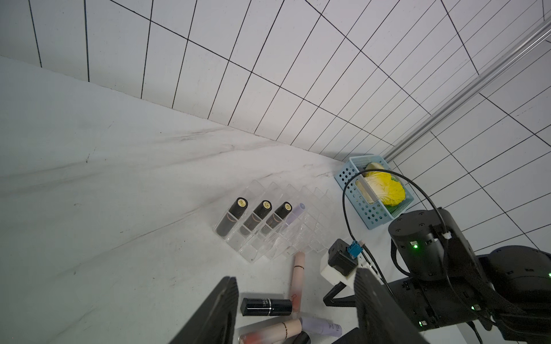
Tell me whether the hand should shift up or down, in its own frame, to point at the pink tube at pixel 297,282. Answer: down
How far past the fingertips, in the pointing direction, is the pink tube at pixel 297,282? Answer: 6.0 inches
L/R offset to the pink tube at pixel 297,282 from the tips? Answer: 0.8 inches right
